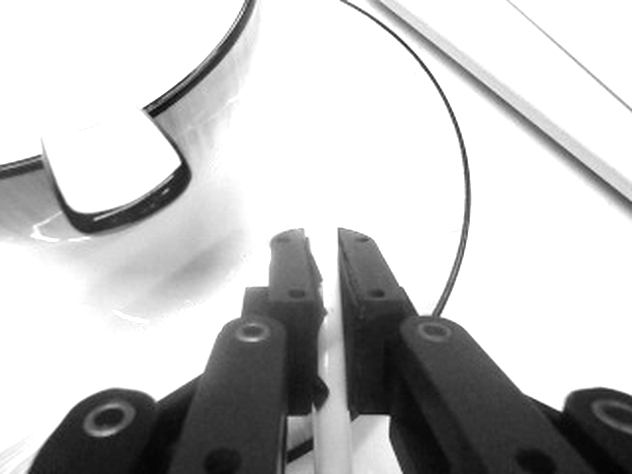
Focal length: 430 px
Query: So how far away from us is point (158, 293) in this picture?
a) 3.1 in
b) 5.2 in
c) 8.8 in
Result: b
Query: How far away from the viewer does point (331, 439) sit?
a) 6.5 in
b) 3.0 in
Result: b
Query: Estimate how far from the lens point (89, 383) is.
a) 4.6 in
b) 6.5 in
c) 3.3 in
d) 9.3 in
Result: a
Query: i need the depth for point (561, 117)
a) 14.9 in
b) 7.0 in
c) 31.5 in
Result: b
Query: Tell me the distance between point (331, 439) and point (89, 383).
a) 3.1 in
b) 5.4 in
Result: a
